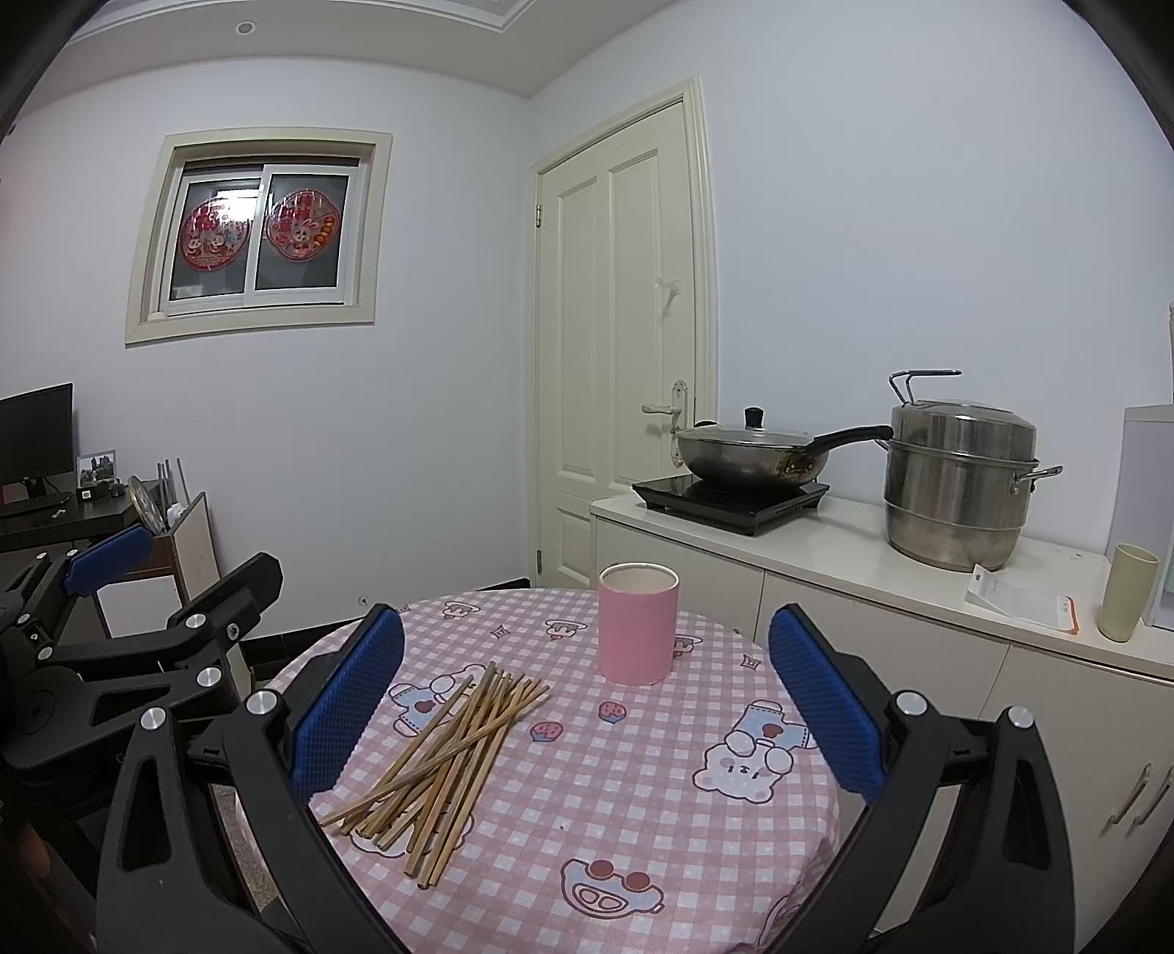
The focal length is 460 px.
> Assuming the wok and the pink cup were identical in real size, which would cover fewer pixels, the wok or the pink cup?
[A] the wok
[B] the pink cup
A
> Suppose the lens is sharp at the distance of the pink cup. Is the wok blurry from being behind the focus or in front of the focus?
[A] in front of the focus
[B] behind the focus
B
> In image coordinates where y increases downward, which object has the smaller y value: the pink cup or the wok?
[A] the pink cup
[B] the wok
B
